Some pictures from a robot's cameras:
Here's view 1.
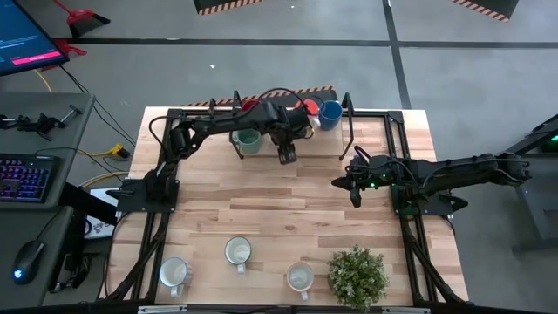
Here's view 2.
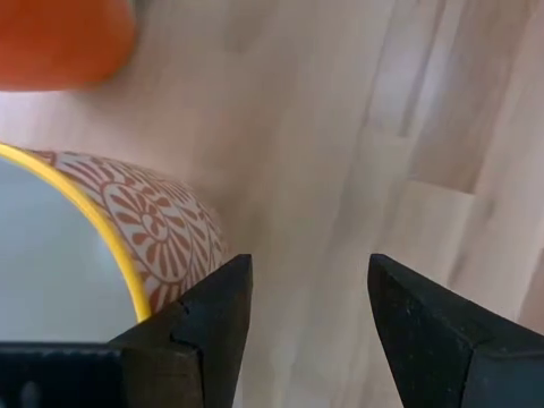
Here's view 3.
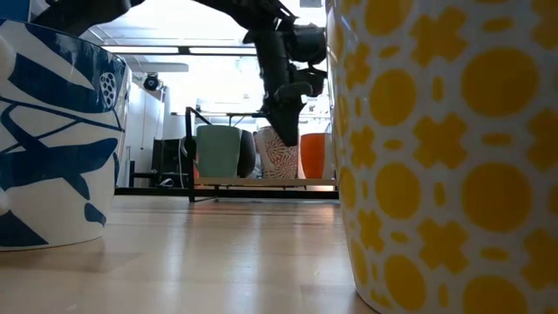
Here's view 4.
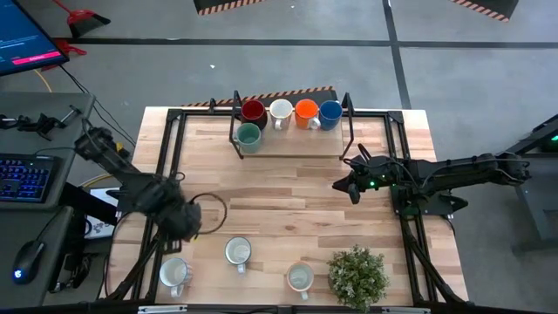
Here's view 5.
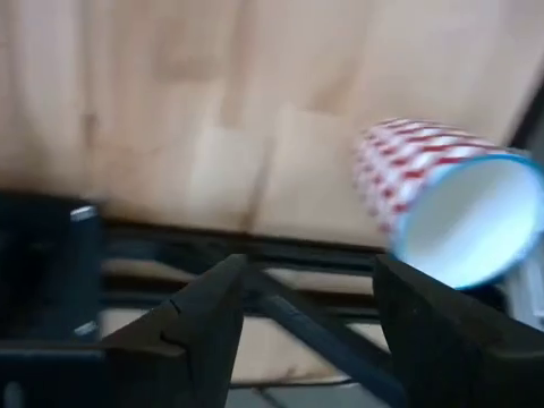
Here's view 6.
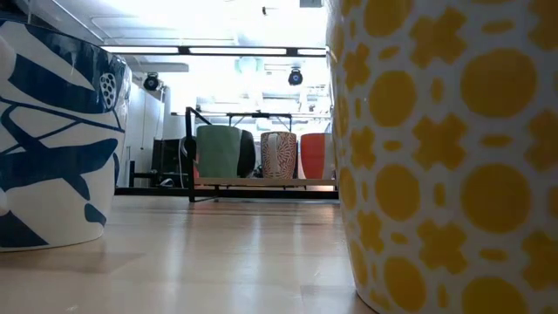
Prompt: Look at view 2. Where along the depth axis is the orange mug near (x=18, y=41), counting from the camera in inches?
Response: 4.4 in.

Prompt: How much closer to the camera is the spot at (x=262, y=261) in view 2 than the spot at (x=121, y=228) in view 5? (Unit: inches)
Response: 3.7 in.

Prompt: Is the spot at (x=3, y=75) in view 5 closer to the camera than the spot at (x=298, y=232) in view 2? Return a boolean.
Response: False

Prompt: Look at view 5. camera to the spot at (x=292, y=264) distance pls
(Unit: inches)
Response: 11.8 in.

